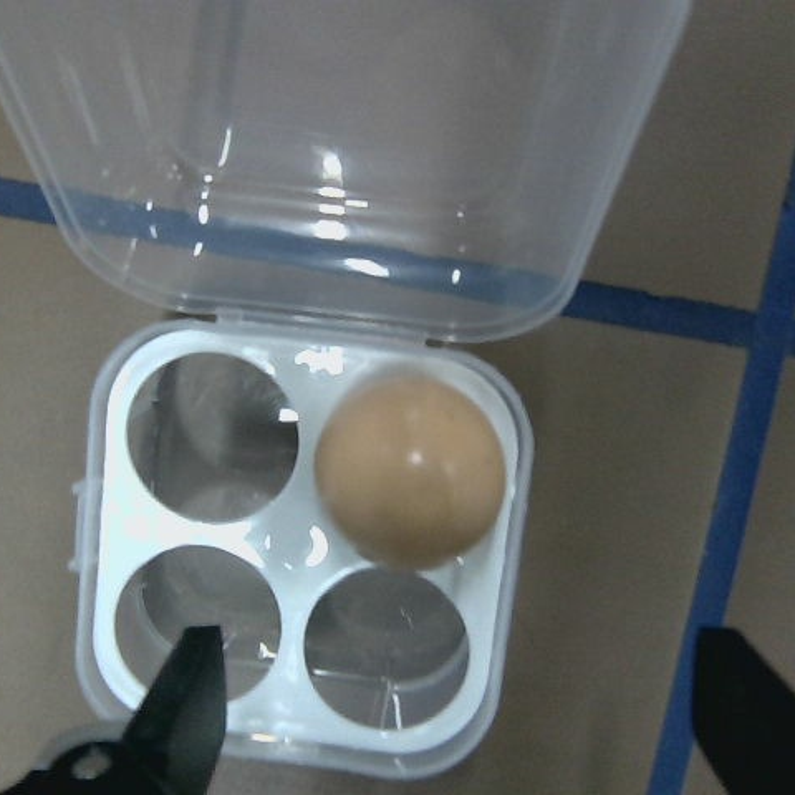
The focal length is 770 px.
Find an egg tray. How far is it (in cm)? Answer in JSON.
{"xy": [376, 686], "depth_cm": 20.1}
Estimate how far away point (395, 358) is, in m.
0.178
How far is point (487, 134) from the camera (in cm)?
19.8
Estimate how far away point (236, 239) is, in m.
0.203
